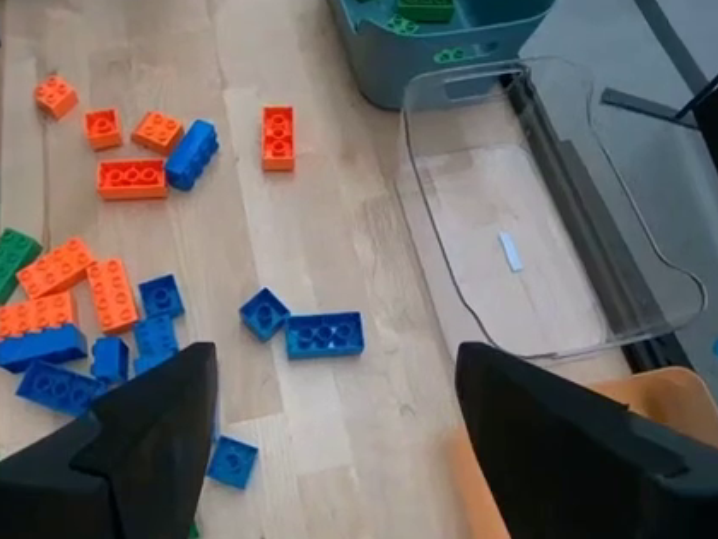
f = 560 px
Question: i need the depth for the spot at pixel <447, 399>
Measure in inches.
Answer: 18.8 inches

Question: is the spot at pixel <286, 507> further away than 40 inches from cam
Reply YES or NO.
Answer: NO

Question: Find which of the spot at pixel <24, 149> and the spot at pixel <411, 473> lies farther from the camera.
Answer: the spot at pixel <24, 149>

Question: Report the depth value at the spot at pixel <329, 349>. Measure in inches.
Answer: 18.2 inches

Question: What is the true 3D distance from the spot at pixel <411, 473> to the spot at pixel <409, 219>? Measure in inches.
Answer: 9.1 inches

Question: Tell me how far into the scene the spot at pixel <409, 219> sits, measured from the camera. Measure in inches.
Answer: 21.5 inches

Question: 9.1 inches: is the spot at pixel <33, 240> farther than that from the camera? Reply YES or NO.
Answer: YES

